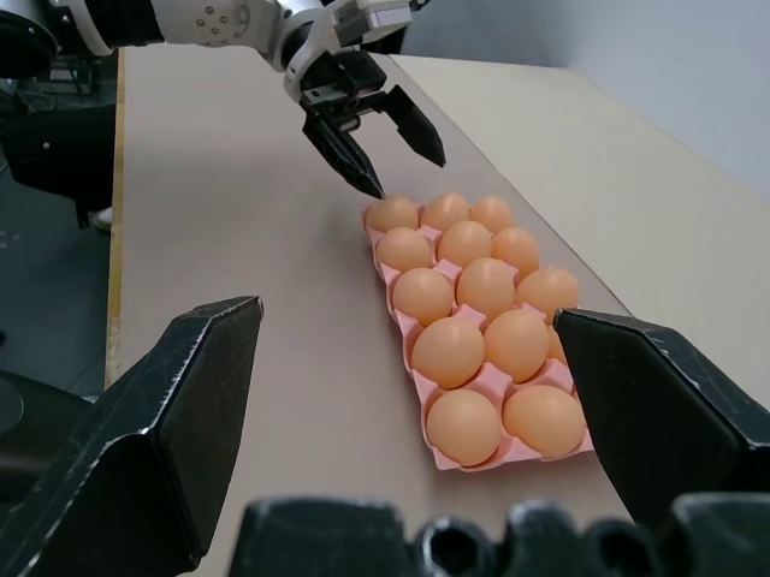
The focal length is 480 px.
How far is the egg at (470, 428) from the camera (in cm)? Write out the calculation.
Real span ≈ 3.8 cm
Opposite edges: (433, 404), (496, 446)
Span in the image = √((496 - 433)² + (446 - 404)²) = 76 px
Distance from the camera = focal length · real span / span in the image = 480 · 3.8 / 76 = 24.0 cm
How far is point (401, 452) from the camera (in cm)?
26.3
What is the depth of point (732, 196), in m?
0.60
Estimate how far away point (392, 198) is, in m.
0.39
